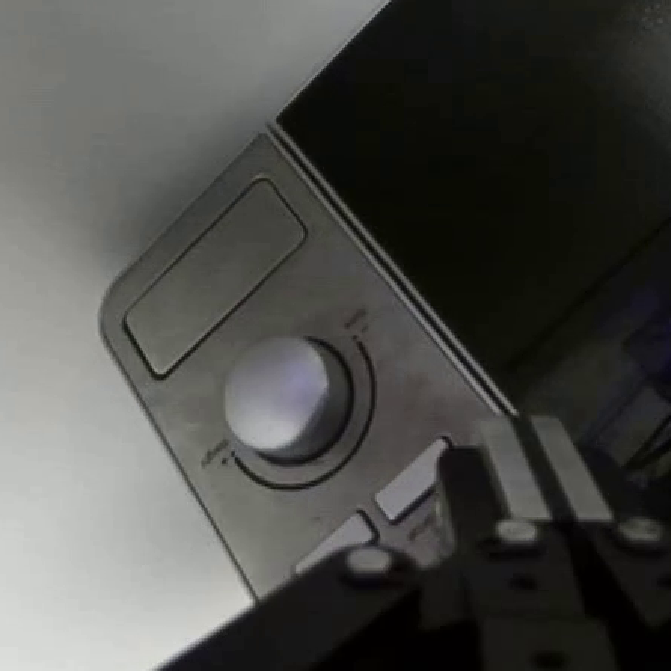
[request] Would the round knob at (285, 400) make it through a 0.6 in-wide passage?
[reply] No.
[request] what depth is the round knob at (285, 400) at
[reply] 0.251 m.
